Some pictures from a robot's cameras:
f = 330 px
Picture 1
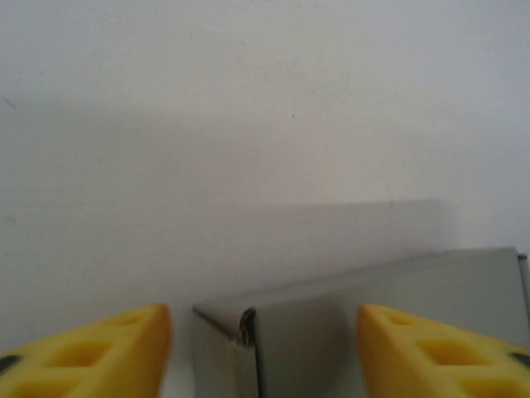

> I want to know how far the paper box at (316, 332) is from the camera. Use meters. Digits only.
0.092
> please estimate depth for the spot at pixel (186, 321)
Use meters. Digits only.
0.115
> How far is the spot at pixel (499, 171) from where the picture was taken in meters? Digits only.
0.224
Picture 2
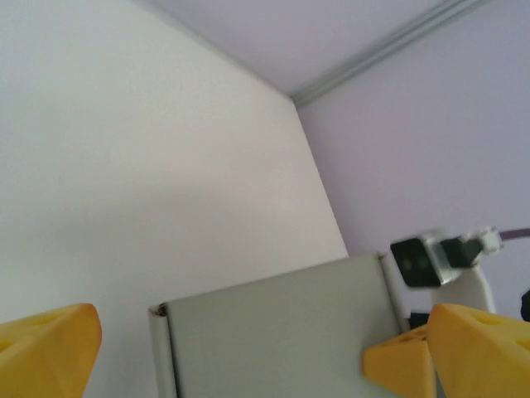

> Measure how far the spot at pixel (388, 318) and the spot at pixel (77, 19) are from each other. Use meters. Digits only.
0.362
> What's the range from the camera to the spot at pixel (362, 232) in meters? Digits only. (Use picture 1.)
0.158
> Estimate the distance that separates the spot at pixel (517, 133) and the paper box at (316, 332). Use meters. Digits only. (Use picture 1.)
0.249
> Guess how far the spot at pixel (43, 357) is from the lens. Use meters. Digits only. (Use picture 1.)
0.063
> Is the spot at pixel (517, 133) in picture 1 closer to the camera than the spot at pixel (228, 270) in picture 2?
Yes.
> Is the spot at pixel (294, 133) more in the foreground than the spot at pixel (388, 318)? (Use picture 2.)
No.
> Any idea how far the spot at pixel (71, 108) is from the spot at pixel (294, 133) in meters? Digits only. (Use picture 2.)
0.471
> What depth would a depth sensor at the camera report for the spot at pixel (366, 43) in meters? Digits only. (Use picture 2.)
0.671
